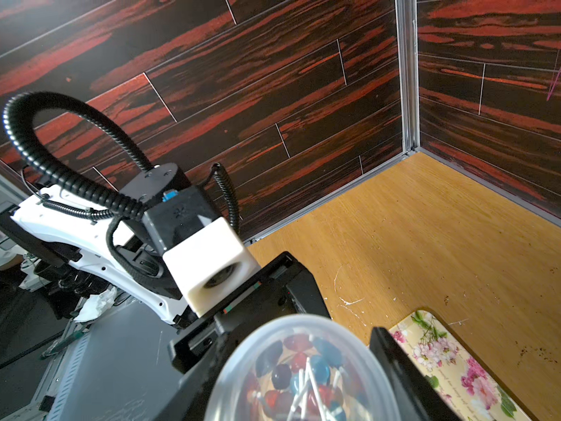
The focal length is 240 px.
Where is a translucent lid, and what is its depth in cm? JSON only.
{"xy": [336, 382], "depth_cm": 7.6}
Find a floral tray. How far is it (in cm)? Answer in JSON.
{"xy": [467, 388], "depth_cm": 35.5}
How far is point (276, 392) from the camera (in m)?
0.078
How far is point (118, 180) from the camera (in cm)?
61.0
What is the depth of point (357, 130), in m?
0.759
